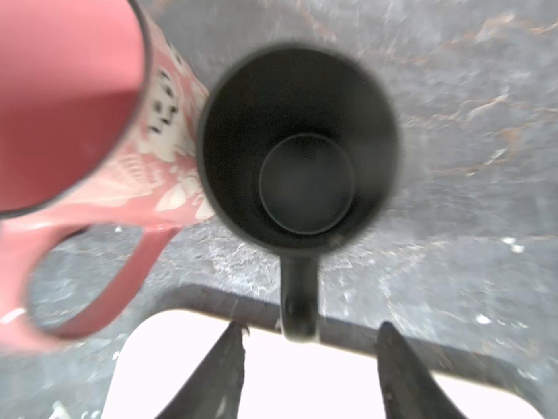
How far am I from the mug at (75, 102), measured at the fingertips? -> 147 mm
